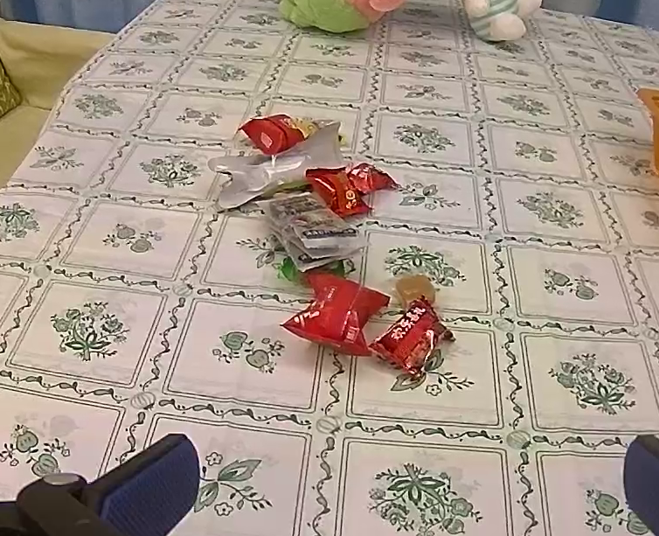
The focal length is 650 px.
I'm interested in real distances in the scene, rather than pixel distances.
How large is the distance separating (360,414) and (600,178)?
32.1cm

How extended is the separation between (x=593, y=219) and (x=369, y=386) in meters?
0.244

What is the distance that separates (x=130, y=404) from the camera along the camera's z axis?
33.1 cm

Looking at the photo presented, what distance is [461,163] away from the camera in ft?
1.723

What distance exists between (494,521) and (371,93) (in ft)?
1.424

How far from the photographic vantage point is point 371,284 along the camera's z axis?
41.0 cm

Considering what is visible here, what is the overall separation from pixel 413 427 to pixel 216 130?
0.326 m

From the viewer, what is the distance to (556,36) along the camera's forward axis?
78.2 cm

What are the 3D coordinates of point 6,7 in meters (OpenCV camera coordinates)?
(-0.760, -0.593, 1.291)

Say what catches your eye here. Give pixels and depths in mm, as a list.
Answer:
- silver foil wrapper (269, 171): 467 mm
- larger red snack packet (335, 313): 348 mm
- small tan wrapped sweet (415, 287): 391 mm
- smaller red candy packet (413, 337): 355 mm
- dark printed packet (313, 233): 386 mm
- table (99, 149): 513 mm

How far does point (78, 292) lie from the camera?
39.1 cm

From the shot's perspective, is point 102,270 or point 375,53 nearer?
point 102,270

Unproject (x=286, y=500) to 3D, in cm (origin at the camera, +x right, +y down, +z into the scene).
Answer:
(-2.2, 10.8, 29.3)

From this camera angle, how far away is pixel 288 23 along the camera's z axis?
74.2cm

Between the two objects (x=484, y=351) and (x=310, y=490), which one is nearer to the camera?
(x=310, y=490)

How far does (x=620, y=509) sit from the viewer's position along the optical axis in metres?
0.287

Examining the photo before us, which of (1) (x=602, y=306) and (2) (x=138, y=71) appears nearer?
(1) (x=602, y=306)

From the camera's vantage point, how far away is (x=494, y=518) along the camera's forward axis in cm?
28.7
